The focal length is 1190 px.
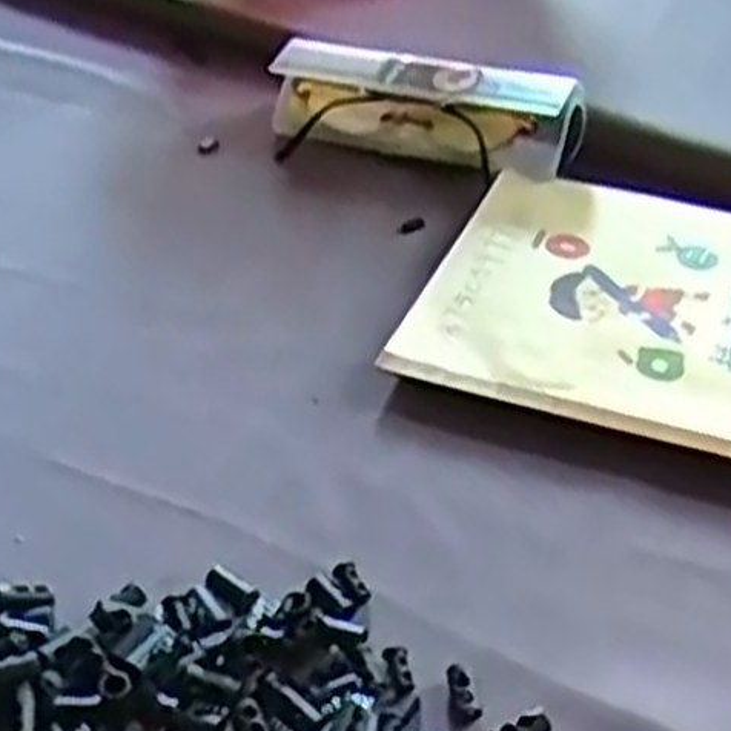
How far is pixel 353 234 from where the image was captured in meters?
0.568

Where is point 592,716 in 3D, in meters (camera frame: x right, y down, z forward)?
(0.071, 0.111, 0.362)

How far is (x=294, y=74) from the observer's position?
622 mm

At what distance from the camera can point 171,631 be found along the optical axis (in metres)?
0.394

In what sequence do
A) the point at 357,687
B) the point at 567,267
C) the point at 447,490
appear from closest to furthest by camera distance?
1. the point at 357,687
2. the point at 447,490
3. the point at 567,267

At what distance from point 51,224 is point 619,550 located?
12.56 inches

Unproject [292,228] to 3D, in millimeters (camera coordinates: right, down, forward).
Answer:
(-33, -63, 577)

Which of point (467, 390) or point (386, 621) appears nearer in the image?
point (386, 621)

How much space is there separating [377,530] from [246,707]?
0.274 feet

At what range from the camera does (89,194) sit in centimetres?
60.6

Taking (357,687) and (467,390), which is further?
(467,390)

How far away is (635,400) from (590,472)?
0.036 metres

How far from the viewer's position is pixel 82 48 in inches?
27.83

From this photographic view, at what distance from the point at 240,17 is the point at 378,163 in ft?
0.473

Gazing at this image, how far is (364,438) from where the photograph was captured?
46.5cm

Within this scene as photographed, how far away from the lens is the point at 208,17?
70.1 cm

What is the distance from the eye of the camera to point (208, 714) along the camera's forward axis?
37.4 centimetres

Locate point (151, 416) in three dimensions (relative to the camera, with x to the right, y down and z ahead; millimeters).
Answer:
(-83, 21, 487)

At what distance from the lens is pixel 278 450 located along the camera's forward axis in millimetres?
468

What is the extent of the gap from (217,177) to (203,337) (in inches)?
4.64

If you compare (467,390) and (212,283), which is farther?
(212,283)

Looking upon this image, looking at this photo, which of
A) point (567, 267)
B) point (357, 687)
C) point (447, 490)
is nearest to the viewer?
point (357, 687)

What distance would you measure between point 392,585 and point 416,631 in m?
0.022
